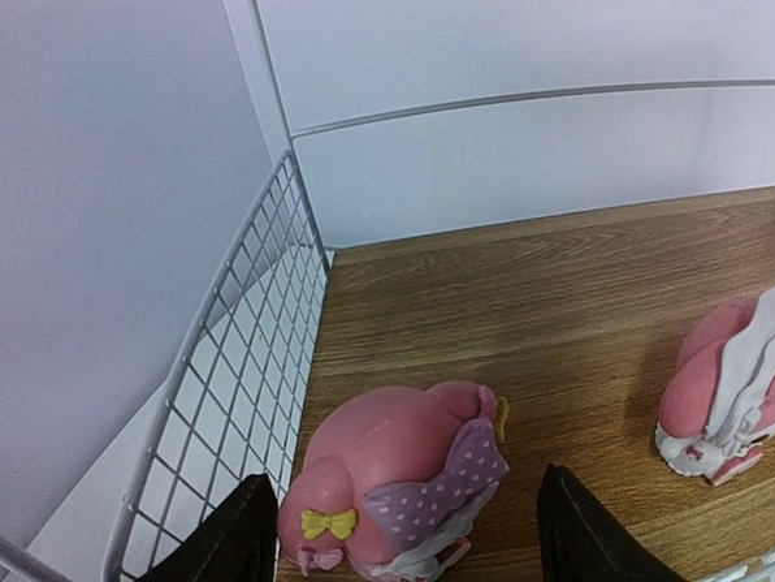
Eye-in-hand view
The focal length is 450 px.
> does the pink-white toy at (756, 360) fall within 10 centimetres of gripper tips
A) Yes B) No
A
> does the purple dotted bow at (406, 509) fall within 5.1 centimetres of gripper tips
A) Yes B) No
A
